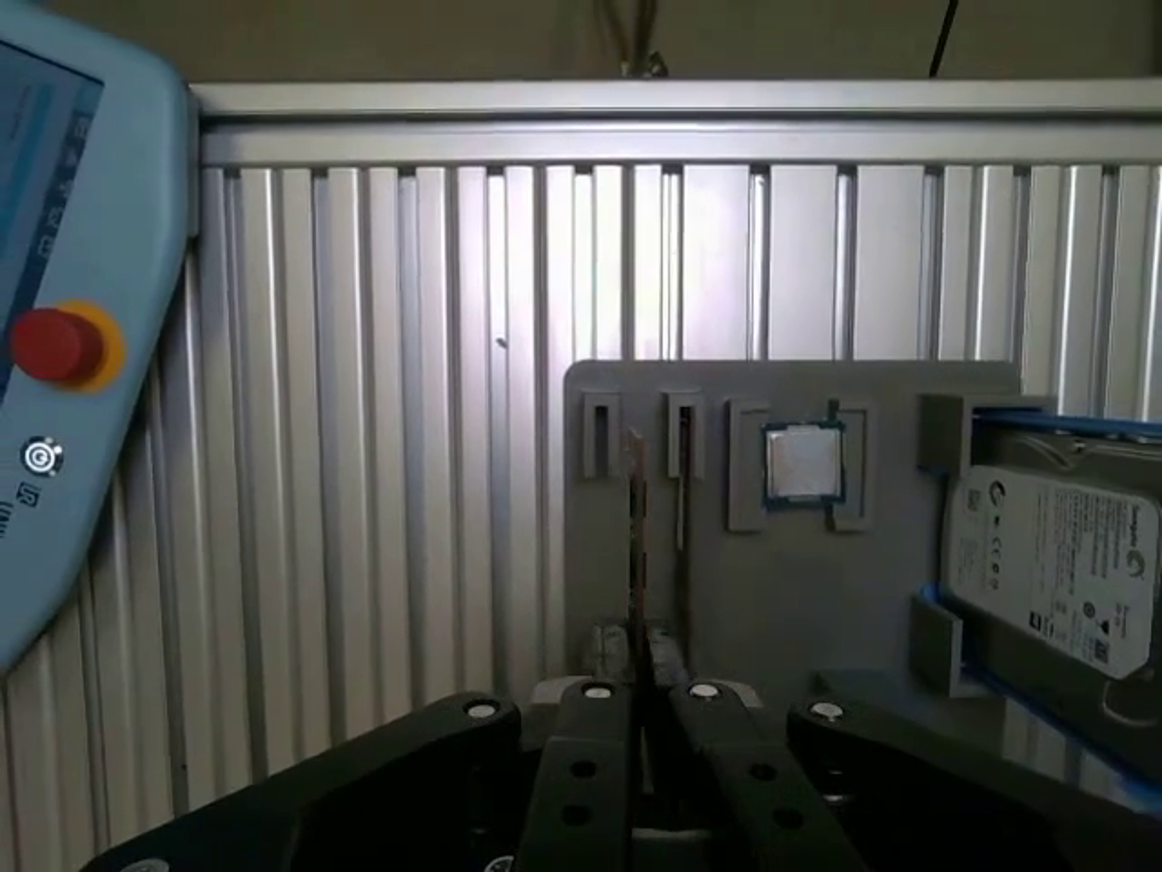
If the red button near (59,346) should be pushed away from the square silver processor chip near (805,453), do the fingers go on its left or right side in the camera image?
Right.
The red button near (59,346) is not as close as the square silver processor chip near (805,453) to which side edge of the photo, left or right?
Right.
